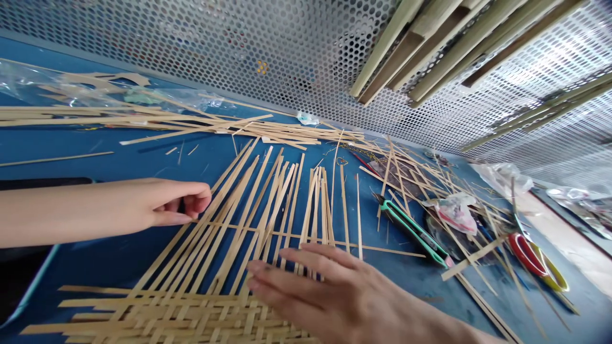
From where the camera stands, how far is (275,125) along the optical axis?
338mm

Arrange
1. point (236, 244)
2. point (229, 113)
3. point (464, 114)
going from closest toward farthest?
point (236, 244) < point (229, 113) < point (464, 114)

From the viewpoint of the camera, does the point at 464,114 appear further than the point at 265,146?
Yes

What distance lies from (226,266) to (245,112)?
369mm

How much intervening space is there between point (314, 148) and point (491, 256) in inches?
16.70

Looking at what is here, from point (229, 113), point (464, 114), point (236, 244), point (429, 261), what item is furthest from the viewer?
point (464, 114)

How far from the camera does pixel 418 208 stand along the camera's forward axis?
1.002 feet

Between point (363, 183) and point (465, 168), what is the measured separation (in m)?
0.49

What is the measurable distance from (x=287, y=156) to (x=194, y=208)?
0.574ft

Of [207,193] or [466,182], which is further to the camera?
[466,182]

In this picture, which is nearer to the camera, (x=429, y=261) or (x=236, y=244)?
(x=236, y=244)

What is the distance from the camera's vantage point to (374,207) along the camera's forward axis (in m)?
0.27

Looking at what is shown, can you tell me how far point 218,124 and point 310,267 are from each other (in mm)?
312

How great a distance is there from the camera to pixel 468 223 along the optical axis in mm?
298

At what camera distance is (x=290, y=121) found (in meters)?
0.38

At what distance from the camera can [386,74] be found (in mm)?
295

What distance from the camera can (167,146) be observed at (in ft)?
0.74

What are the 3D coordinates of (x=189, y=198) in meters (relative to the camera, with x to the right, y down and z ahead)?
(-0.139, 0.041, 0.176)

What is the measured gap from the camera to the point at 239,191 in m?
0.20

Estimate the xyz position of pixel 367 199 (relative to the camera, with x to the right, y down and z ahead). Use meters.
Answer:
(0.109, 0.069, 0.275)

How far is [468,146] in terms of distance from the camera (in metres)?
0.50

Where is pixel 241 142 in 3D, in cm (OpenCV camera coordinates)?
(-12.2, -7.1, 27.4)

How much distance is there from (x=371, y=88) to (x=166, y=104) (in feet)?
1.33
